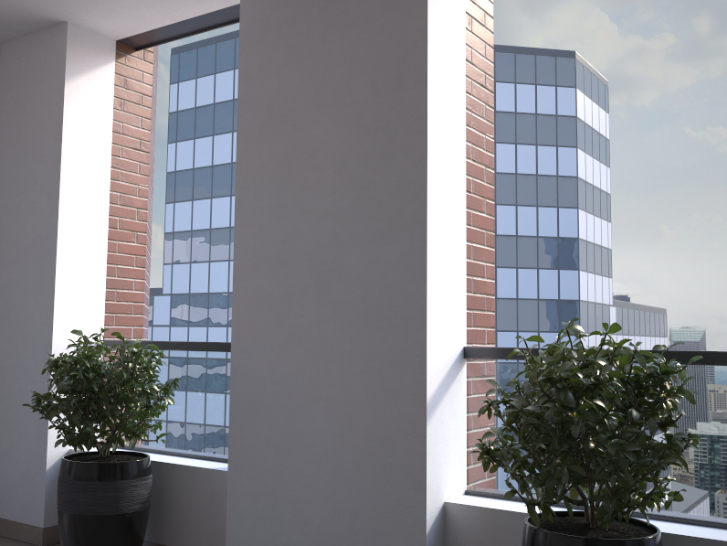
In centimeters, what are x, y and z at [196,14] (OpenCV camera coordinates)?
(-92, -143, 441)

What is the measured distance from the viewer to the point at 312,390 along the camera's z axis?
3.40 metres

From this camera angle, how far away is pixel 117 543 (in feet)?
12.1

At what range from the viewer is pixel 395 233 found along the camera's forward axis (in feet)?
10.6

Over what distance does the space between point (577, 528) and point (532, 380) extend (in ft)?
1.75

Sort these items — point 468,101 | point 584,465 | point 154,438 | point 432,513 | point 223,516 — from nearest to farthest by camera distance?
point 584,465 → point 432,513 → point 468,101 → point 223,516 → point 154,438

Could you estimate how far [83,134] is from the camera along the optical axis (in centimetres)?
458

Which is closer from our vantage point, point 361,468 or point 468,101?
point 361,468

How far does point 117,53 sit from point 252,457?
2675mm

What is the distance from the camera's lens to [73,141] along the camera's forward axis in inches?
178

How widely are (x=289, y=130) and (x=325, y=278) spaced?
699mm

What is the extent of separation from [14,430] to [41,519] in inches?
20.9

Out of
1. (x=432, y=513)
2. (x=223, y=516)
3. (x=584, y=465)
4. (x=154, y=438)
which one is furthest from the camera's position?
(x=154, y=438)

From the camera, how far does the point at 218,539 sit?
381 centimetres

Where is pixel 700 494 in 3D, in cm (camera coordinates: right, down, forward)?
(117, 77, 290)

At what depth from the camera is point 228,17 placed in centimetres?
446

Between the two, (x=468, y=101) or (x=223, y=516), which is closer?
(x=468, y=101)

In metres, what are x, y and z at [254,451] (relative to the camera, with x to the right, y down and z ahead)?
(-0.48, 0.78, 3.54)

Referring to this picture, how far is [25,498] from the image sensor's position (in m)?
4.38

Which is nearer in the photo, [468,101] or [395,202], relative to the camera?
[395,202]

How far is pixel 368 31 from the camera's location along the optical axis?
3387mm

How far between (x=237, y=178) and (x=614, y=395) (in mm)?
1978

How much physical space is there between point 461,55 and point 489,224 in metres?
0.76
